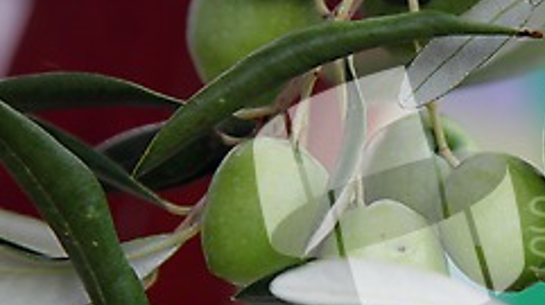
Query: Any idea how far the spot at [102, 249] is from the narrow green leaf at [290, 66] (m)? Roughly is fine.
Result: Between the spot at [102, 249] and the narrow green leaf at [290, 66], the distance is 0.04 m.
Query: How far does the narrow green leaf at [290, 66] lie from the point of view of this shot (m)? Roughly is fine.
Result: In this image, the depth of the narrow green leaf at [290, 66] is roughly 0.30 m.
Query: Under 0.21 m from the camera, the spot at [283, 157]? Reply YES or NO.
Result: NO
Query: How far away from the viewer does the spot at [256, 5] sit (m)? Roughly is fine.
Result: The spot at [256, 5] has a depth from the camera of 0.35 m.
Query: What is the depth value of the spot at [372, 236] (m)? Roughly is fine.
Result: From the lens, the spot at [372, 236] is about 0.31 m away.
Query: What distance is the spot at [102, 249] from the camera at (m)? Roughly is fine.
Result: The depth at the spot at [102, 249] is 0.31 m.
